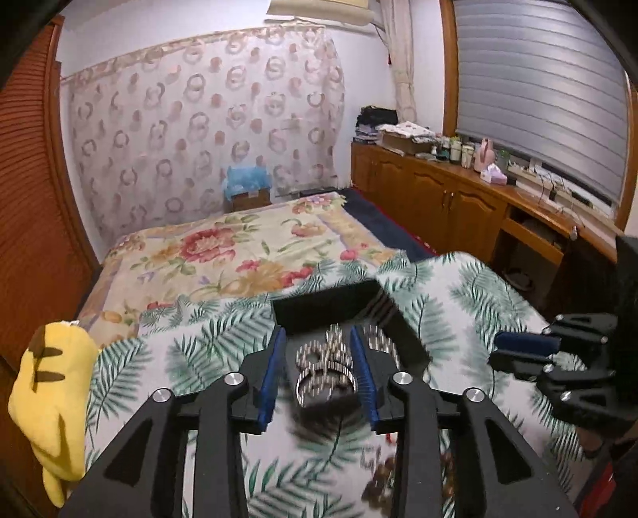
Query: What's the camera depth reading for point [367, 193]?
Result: 210 cm
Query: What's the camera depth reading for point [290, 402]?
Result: 22 cm
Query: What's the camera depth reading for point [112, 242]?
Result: 156 cm
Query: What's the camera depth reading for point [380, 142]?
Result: 174 cm
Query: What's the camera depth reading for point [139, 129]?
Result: 123 cm
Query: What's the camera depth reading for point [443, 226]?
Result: 140 cm
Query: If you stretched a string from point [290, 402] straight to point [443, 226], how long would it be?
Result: 150 cm
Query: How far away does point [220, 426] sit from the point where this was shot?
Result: 5 cm
